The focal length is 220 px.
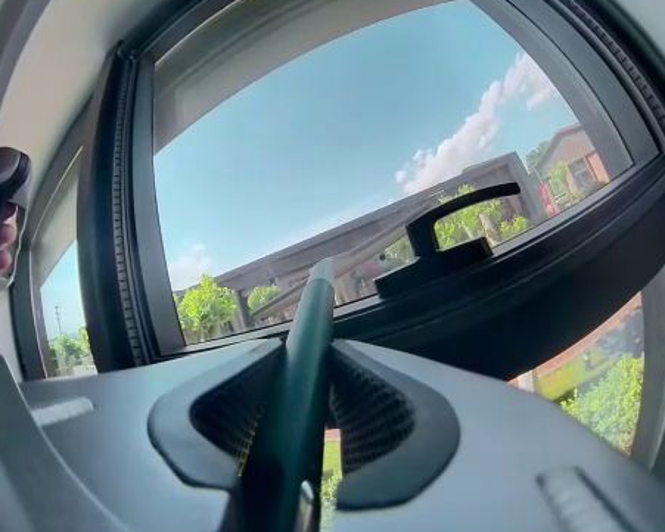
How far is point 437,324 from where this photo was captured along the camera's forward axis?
0.17 m

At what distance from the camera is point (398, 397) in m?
0.07

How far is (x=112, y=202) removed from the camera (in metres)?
0.25

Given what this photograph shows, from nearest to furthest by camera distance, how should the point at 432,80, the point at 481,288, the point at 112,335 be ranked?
the point at 481,288
the point at 112,335
the point at 432,80

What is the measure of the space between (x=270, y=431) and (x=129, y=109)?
1.879 feet

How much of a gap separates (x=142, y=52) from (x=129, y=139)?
293 mm

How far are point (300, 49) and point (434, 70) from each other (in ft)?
1.01

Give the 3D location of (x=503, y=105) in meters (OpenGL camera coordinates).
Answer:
(0.374, 0.322, -0.343)

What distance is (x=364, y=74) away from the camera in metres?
0.36

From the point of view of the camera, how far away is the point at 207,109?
0.42m

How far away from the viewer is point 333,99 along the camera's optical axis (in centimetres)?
37.8

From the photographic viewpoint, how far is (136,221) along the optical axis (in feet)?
0.90

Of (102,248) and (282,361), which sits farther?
(102,248)

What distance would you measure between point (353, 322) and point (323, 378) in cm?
9.1

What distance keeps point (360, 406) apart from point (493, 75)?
0.63 meters

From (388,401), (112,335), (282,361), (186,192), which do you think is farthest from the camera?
(186,192)

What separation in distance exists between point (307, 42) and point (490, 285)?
59.9 centimetres

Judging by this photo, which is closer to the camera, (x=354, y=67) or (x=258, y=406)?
(x=258, y=406)

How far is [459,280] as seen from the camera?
16.7 centimetres

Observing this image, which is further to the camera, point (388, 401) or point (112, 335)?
point (112, 335)

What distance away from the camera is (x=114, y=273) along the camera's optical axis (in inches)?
9.48

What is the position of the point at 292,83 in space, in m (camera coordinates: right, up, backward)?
(-0.079, 0.392, -0.382)

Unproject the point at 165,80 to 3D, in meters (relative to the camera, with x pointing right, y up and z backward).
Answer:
(-0.462, 0.512, -0.395)
